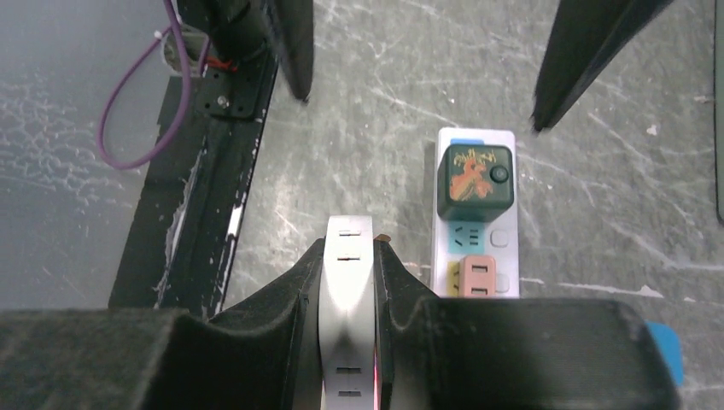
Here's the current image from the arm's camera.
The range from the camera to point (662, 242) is 37.3 centimetres.
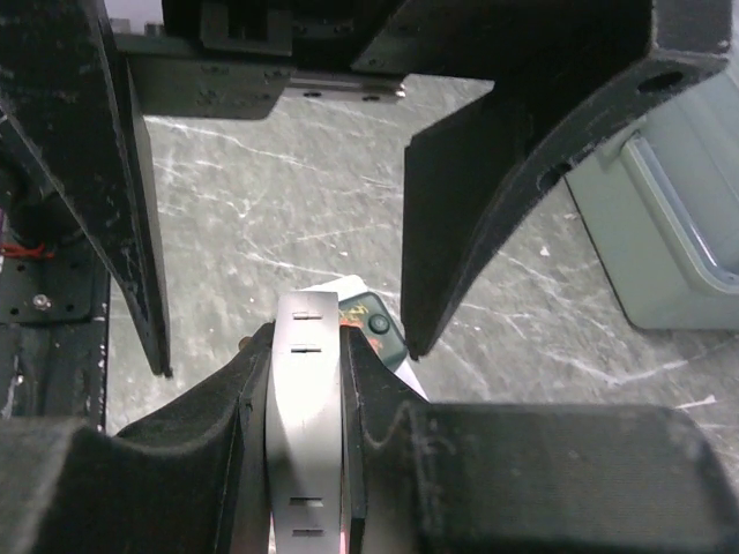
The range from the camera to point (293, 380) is 11.1 centimetres.
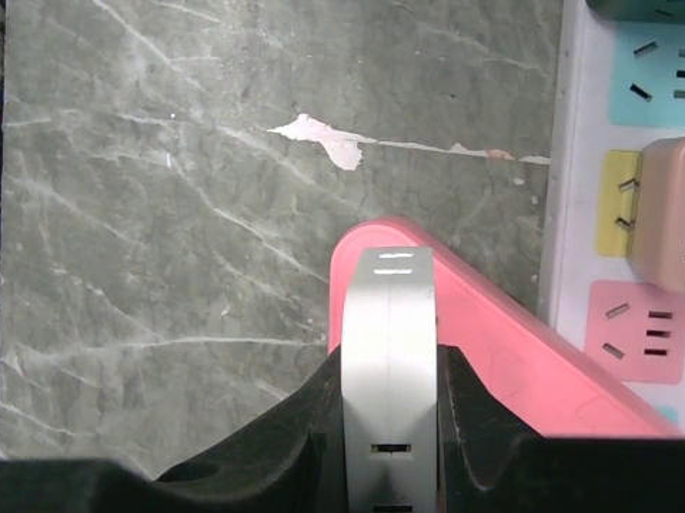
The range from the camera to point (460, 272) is 17.6 centimetres.
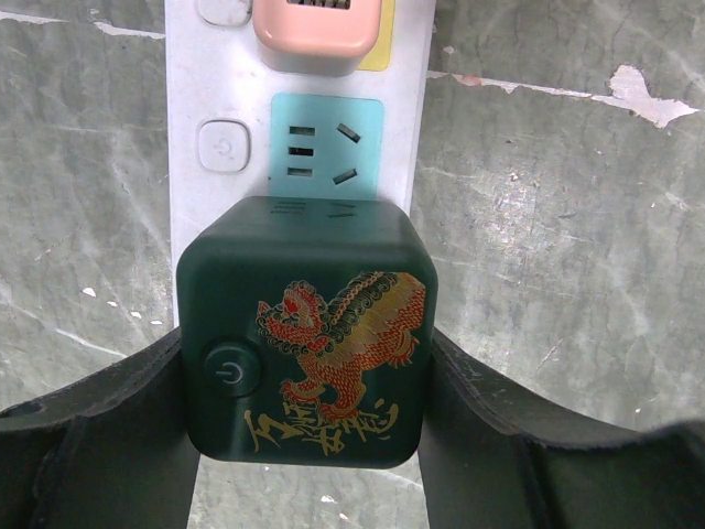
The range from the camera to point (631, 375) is 20.8 centimetres.
